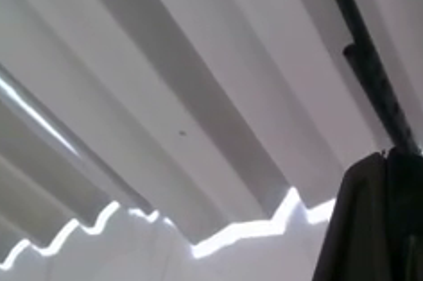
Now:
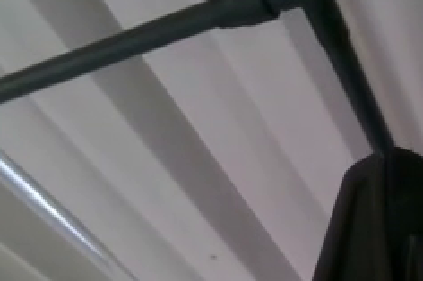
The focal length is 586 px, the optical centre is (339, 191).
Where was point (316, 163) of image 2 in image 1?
[273, 27]
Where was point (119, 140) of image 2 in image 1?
[85, 7]
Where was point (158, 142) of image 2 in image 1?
[123, 8]
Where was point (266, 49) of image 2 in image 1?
out of view
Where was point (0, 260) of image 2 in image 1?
out of view
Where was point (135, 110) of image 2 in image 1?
out of view
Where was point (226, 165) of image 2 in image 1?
[189, 33]
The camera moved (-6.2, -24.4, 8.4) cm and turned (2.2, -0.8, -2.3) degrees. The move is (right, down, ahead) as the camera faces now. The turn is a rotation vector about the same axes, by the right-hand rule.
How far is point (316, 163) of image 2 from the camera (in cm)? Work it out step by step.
Same point in image 1: (273, 27)
Lens distortion: small
Corrected for the turn = (273, 27) rotated by (-2.2, 0.8, 2.3) degrees = (288, 49)
Parallax in y = 49 − 163 = -114 px
Pixels from centre = 49 − 191 = -142 px
Depth = (focal length × move down − pixels from centre × move ahead) ÷ parallax = (586 × (-24.4) − (-142) × 8.4) ÷ (-114) = (-14298.4 − (-1192.8)) ÷ (-114) = -13105.6 ÷ (-114) = 115.0 cm
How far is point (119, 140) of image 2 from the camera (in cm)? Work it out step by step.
Same point in image 1: (85, 7)
Lens distortion: small
Corrected for the turn = (85, 7) rotated by (-2.2, 0.8, 2.3) degrees = (104, 23)
Parallax in y = 23 − 140 = -117 px
Pixels from centre = 23 − 191 = -168 px
Depth = (focal length × move down − pixels from centre × move ahead) ÷ parallax = (586 × (-24.4) − (-168) × 8.4) ÷ (-117) = (-14298.4 − (-1411.2)) ÷ (-117) = -12887.2 ÷ (-117) = 110.1 cm
